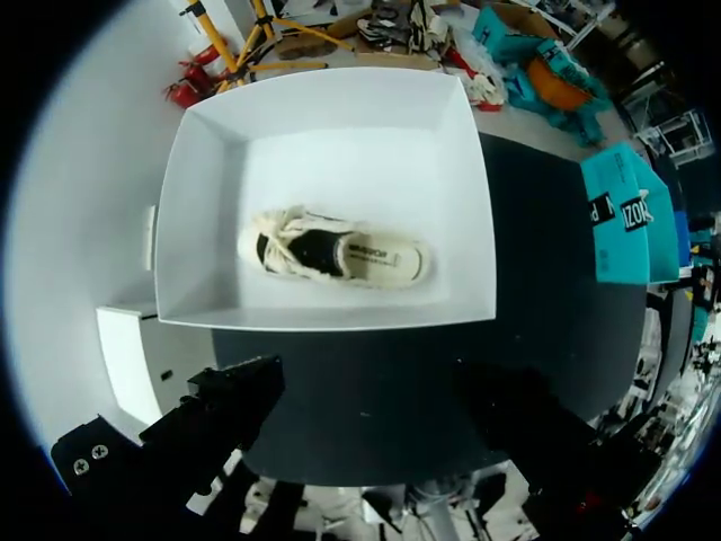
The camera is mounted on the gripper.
1. distance the spot at pixel (248, 168) and the spot at pixel (325, 384)
Answer in cm. Number only.
37.6
2. Could you estimate how far the spot at pixel (233, 373) is from the camera, in cm? Number only.
7.6
3. Please determine how far apart the spot at pixel (419, 193) and the spot at pixel (397, 113) are. Answer in cm. Number only.
13.3
4. Depth to the spot at pixel (397, 113), please. Answer in cm. Number only.
29.7
5. Could you tell me how far apart the spot at pixel (384, 262) and the spot at pixel (243, 454) really are, in cm? Number only.
48.5
6. I want to know how far the spot at pixel (243, 454) is from the camera. Answer in cm. Number only.
34.5
7. Find the depth of the spot at pixel (325, 384). Answer in cm. Number only.
34.4
8. What's the depth of the spot at pixel (419, 193) in this frame, in cm? Number only.
33.9
